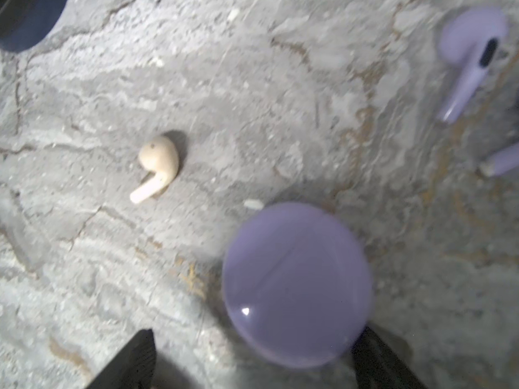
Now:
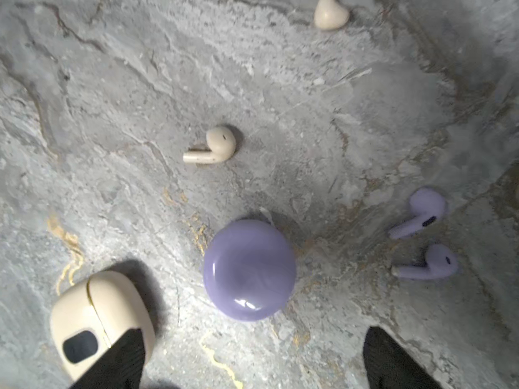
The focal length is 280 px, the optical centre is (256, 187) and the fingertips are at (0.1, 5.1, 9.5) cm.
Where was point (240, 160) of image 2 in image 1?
[194, 162]
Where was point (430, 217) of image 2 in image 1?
[486, 44]
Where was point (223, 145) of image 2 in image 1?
[156, 155]
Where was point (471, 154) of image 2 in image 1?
out of view
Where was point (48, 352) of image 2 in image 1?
out of view
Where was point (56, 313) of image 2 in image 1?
out of view
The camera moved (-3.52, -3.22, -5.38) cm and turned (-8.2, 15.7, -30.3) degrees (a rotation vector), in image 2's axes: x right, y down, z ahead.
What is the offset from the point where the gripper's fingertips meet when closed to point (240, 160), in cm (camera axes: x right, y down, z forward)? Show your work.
Match in image 1: (194, 162)
Lens distortion: small
Corrected for the turn = (194, 162) rotated by (8.2, -15.7, 30.3) degrees = (143, 64)
Shift in x = 143 - 240 = -97 px
Pixels from centre = 143 - 256 = -113 px
Depth = (focal length * move right - pixels from centre * move ahead) / shift = (280 * (-3.52) - (-113) * (-5.38)) / (-97) = (-985.6 - 607.94) / (-97) = -1593.54 / (-97) = 16.4 cm
Right of the camera = (x - centre x) * depth / focal length = (240 - 256) * 16.4 / 280 = -0.9 cm
Down from the camera = (y - centre y) * depth / focal length = (160 - 187) * 16.4 / 280 = -1.6 cm
From the fingertips = (right, down, depth) - fingertips = (-0.9, -1.6, 16.4) - (0.1, 5.1, 9.5) = (-1.0, -6.7, 6.9) cm
Between the fingers? no
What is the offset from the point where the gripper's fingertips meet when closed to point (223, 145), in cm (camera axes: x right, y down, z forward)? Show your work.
Match in image 1: (156, 155)
Lens distortion: small
Corrected for the turn = (156, 155) rotated by (8.2, -15.7, 30.3) degrees = (104, 30)
Shift in x = 104 - 223 = -119 px
Pixels from centre = 104 - 256 = -152 px
Depth = (focal length * move right - pixels from centre * move ahead) / shift = (280 * (-3.52) - (-152) * (-5.38)) / (-119) = (-985.6 - 817.76) / (-119) = -1803.36 / (-119) = 15.2 cm
Right of the camera ~ -1.8 cm
Down from the camera ~ -2.1 cm
From the fingertips = (right, down, depth) - fingertips = (-1.8, -2.1, 15.2) - (0.1, 5.1, 9.5) = (-1.9, -7.2, 5.7) cm
Between the fingers? no
